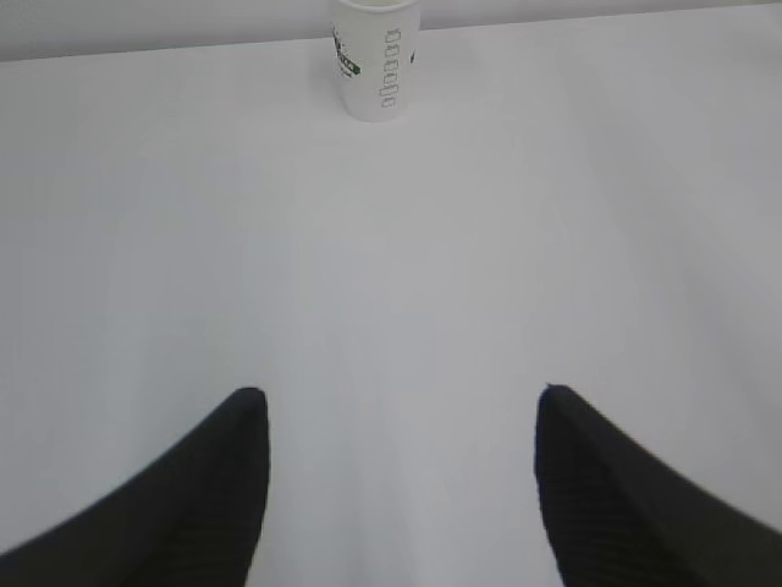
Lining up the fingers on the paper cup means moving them 0.02 meters to the left and 0.08 meters up.
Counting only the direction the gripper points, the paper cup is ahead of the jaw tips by 0.40 meters.
